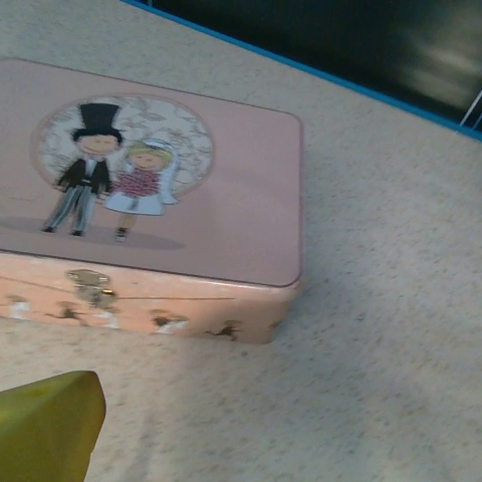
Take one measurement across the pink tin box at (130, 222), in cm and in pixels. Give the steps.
True span ≈ 18.8 cm
Opposite edges: (121, 328), (144, 85)
Span in the image = sqrt((144 - 121)^2 + (328 - 85)^2) = 244 px
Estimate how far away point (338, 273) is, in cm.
35.3
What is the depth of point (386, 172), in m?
0.457
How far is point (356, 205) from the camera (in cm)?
41.3
